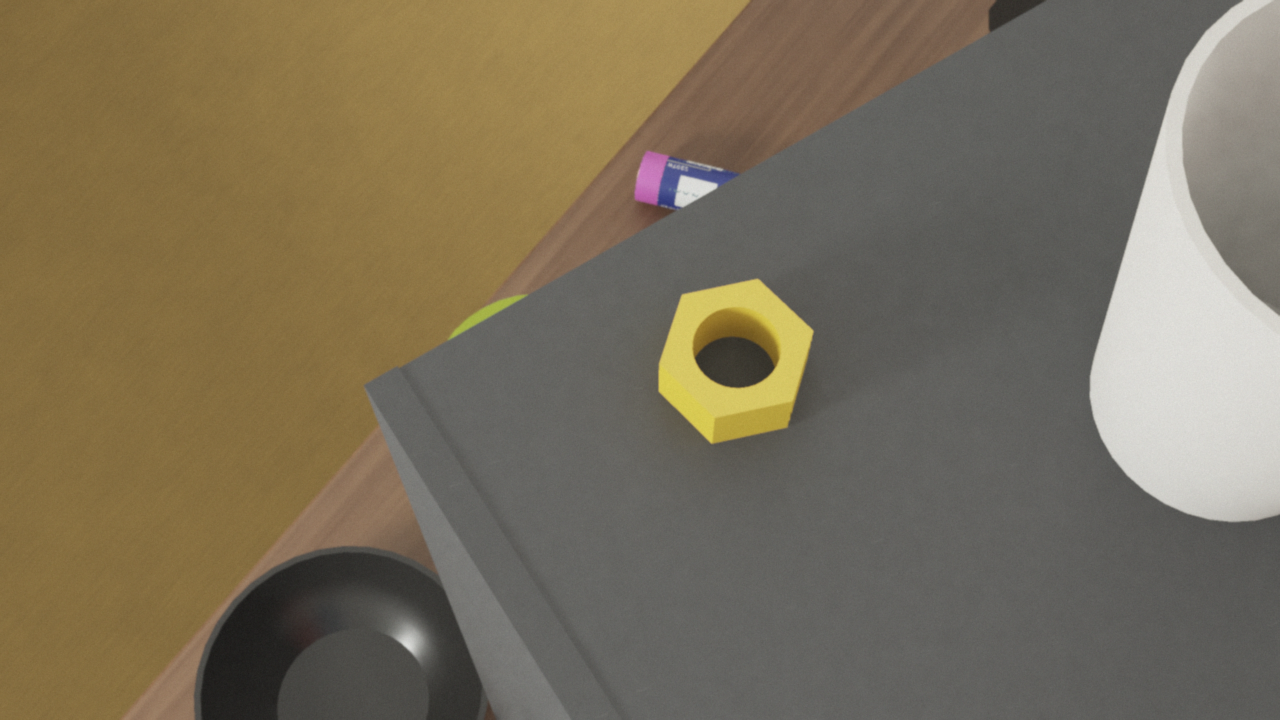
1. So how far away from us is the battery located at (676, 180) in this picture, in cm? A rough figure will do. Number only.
87
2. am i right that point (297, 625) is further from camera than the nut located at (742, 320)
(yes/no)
yes
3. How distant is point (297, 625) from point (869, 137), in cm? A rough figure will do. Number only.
45
